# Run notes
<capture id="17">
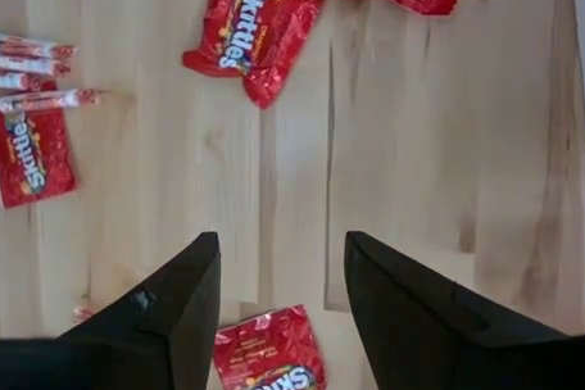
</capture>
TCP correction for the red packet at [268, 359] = 0.0 cm left; 15.1 cm down.
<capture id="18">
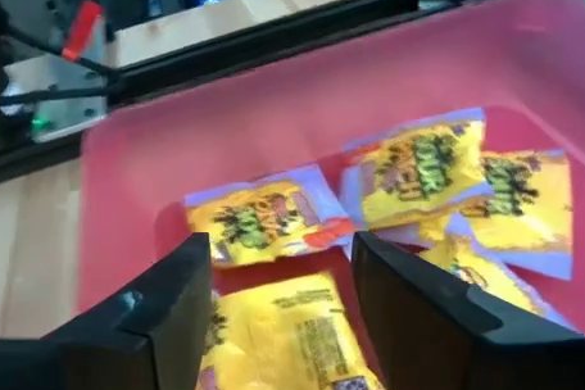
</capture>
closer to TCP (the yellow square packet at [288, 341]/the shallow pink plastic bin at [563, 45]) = The yellow square packet.
